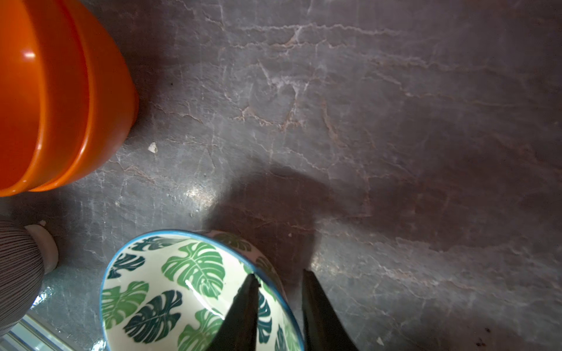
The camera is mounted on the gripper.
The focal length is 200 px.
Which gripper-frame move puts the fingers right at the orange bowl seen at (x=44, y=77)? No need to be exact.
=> Left: 10 cm, up: 8 cm and forward: 3 cm
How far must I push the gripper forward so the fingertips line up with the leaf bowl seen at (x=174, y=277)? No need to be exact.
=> Approx. 3 cm
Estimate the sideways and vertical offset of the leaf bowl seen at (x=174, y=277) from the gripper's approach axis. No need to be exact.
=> Left: 7 cm and down: 4 cm
